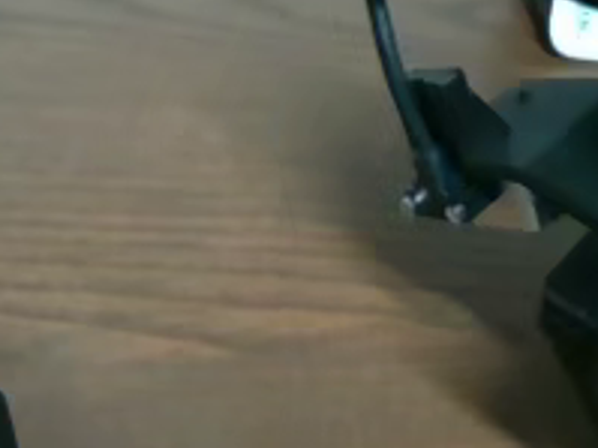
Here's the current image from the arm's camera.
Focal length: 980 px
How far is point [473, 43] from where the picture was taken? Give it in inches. 20.0 inches.
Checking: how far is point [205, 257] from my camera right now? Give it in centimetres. Estimated at 36.9 centimetres.
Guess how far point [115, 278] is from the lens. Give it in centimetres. Roughly 35.9 centimetres.
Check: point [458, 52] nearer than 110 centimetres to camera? yes
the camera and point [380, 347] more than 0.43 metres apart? no
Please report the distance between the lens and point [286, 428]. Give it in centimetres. Roughly 31.3 centimetres.
